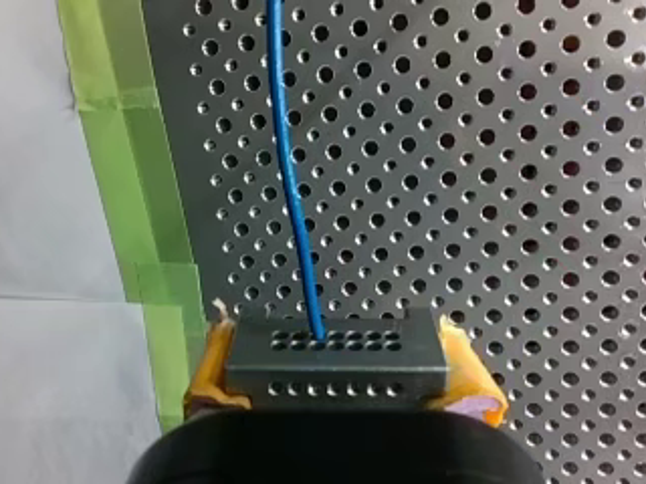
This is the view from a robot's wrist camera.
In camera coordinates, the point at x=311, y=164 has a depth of 33 centimeters.
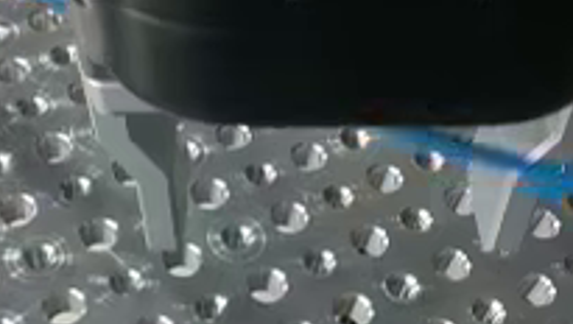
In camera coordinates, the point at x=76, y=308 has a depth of 18 centimeters.
